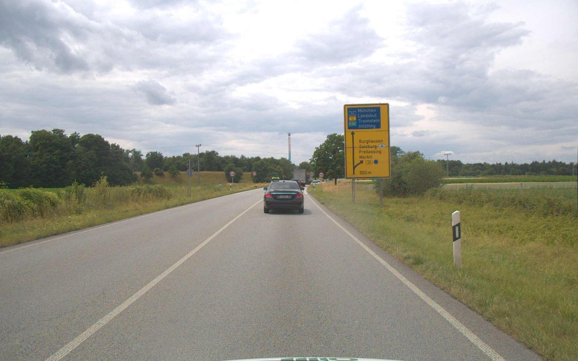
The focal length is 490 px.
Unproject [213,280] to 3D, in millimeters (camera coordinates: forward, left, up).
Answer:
(7396, 1222, -1499)

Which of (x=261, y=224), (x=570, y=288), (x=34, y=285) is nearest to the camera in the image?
(x=34, y=285)

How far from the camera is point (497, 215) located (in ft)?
66.6

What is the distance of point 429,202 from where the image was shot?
30106mm

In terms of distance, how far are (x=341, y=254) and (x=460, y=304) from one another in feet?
13.9

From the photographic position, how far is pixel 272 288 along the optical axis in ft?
22.6

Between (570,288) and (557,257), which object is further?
(557,257)

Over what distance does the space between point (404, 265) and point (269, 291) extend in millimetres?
3177

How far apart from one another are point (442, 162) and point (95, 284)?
3228cm

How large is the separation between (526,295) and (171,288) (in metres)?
4.89

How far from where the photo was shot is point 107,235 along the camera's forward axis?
13527 mm

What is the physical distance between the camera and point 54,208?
2276 cm

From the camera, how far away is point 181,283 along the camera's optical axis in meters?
7.14

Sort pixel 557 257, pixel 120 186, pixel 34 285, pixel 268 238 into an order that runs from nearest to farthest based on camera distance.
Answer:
pixel 34 285
pixel 557 257
pixel 268 238
pixel 120 186

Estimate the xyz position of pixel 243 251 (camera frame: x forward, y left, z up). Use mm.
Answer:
(10484, 1082, -1526)

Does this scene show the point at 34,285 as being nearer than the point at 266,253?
Yes

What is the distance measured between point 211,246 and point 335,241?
3112mm

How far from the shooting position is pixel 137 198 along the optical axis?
1376 inches

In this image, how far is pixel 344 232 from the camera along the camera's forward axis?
14317mm

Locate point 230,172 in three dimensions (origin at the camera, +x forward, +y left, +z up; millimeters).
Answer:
(66552, 8679, 682)

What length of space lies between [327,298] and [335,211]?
16.9 meters

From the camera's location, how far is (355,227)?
15.8 metres

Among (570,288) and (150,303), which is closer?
(150,303)
